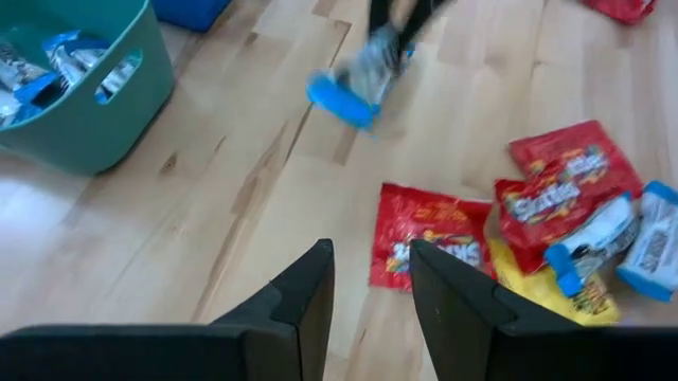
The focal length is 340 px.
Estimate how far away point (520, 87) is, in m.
0.30
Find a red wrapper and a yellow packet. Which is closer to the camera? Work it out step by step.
Red wrapper: at (580, 146), depth ≈ 27.0 cm
Yellow packet: at (589, 308), depth ≈ 21.1 cm
Compare the depths: 21.1 < 27.0
Closer to the camera: yellow packet
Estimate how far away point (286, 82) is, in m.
0.30
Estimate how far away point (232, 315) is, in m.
0.06
